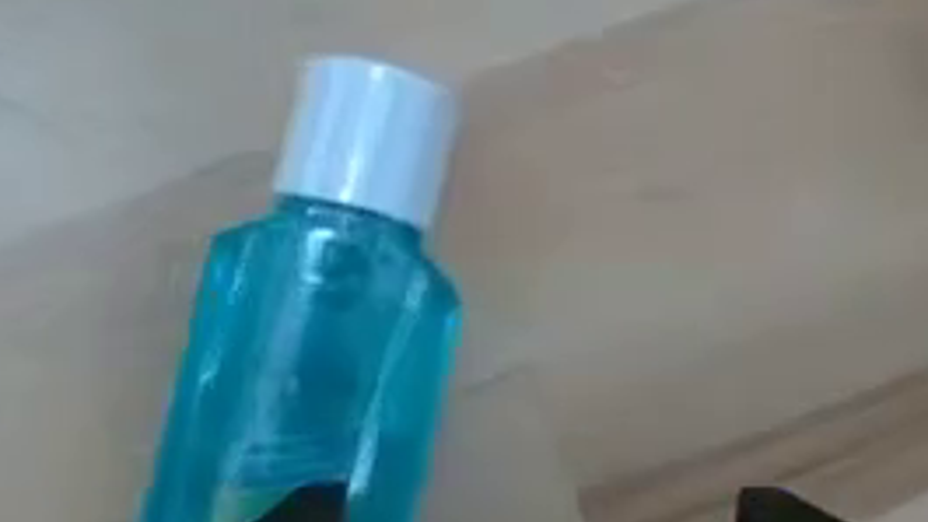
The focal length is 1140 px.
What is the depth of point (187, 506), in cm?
15.1
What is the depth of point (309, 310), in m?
0.148
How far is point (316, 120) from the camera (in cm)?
14.8
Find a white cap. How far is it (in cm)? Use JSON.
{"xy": [376, 110], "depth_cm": 14.7}
